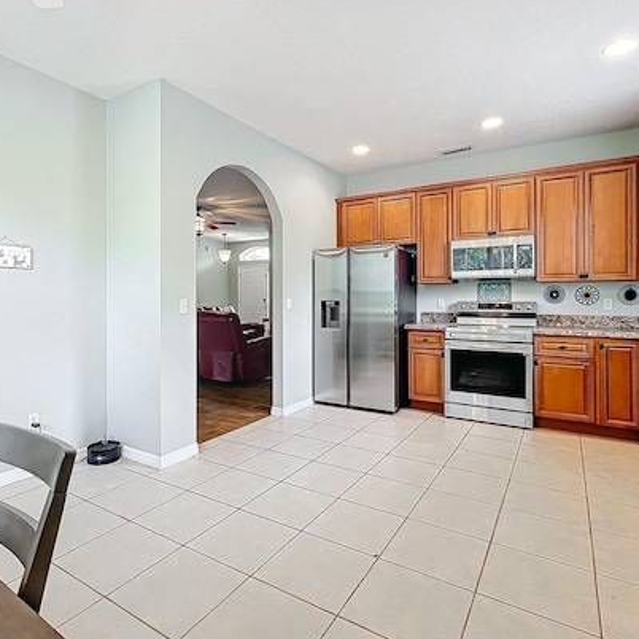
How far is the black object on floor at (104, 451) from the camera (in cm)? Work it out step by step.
Opposite edges: (86, 452), (121, 452)
Actual size: about 25.2 cm
Size in the image = 121 - 86 = 35 px
Focal length: about 440 px
Depth = focal length * actual size / size in the image = 440 * 25.2 / 35 = 316.8 cm
